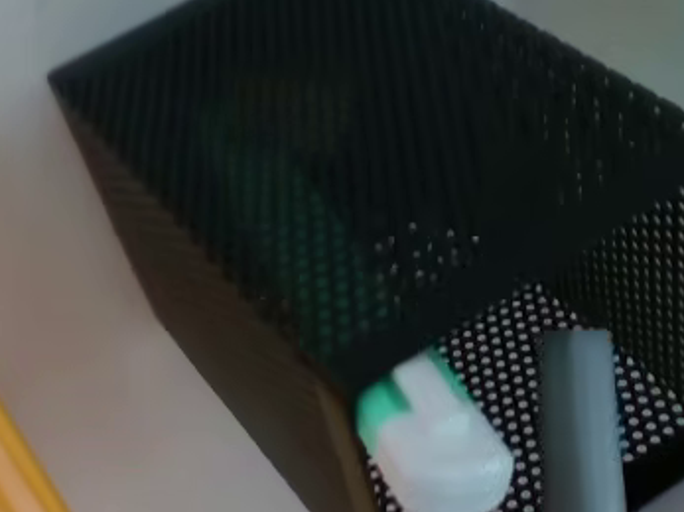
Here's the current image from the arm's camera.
<question>Pixel (66, 144) and pixel (422, 83): which is further from the camera? Answer in a sentence.</question>
<answer>It's pixel (66, 144).</answer>
<question>Let me know the depth of pixel (629, 229). Tell me briefly.</question>
<answer>Depth: 0.209 m.</answer>
<question>Judging by depth only, is pixel (420, 67) nearer to the viewer than pixel (60, 507)?</question>
<answer>no</answer>
<question>Give the depth of pixel (438, 164) relative to the camera. Tell me briefly.</question>
<answer>0.186 m or so.</answer>
<question>Please determine how far apart pixel (420, 67) and pixel (60, 507) are. Tell me briefly.</question>
<answer>0.094 m or so.</answer>
<question>Tell me the distance from the viewpoint to pixel (97, 400). Tell me briefly.</question>
<answer>Depth: 0.280 m.</answer>
<question>Please give distance of pixel (66, 144) from pixel (97, 400). Tell me briefly.</question>
<answer>Just about 0.068 m.</answer>
<question>what is distance between pixel (422, 83) and pixel (438, 164)
Answer in a sentence.</question>
<answer>The distance is about 0.022 m.</answer>
